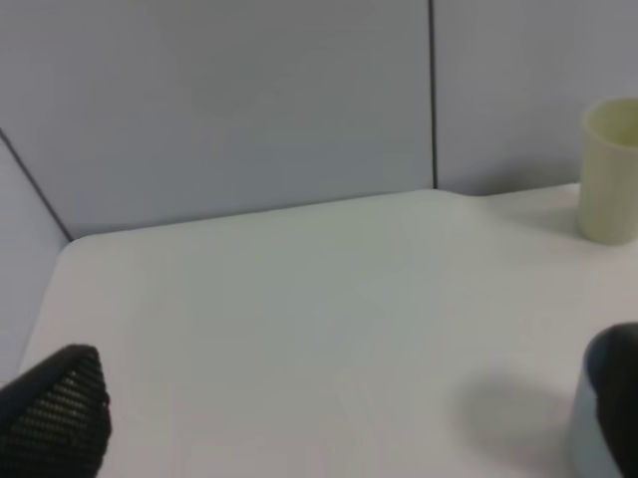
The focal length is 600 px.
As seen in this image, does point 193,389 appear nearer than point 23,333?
Yes

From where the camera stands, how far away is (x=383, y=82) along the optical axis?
0.52 m

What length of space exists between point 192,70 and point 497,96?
0.869 feet

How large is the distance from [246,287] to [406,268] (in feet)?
0.45

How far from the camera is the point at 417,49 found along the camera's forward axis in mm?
499

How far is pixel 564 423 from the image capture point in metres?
0.39

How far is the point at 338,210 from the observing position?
579mm

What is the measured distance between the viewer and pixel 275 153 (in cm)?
56.3

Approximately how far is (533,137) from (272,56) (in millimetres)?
256

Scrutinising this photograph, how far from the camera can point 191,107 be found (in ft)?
1.72

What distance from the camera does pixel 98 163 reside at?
56.2 cm

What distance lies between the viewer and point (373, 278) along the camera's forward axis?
50.5cm

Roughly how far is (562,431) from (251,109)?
34.7 centimetres

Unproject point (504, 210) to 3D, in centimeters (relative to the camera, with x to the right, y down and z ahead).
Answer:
(16.8, -2.2, 54.7)

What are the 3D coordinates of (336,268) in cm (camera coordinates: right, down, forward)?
(1.6, 2.8, 52.0)

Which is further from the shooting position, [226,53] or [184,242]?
[184,242]

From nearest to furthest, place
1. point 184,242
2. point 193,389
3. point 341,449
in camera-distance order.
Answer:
point 341,449, point 193,389, point 184,242

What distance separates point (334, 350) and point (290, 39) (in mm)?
248

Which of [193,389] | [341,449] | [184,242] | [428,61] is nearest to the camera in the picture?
[341,449]

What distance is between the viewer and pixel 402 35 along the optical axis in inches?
19.28

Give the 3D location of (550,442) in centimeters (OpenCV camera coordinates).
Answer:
(14.5, 12.9, 38.1)

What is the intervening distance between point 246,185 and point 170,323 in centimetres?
15.7

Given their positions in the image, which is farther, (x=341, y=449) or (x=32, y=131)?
(x=32, y=131)
